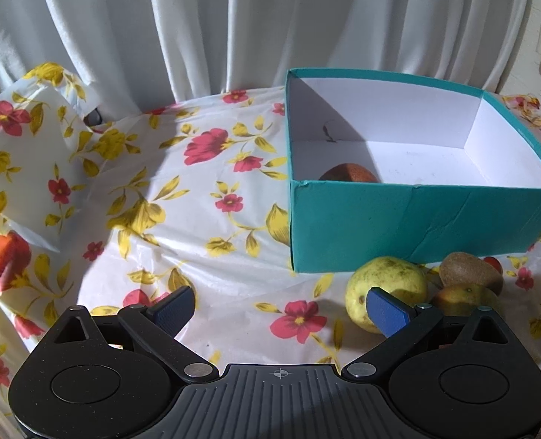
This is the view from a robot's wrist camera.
* **the surface at (345, 276) distance to camera:** 23.7 centimeters
* **measured depth of the surface at (223, 165):** 35.5 centimeters
* **the surface at (316, 279) depth:** 24.0 centimeters
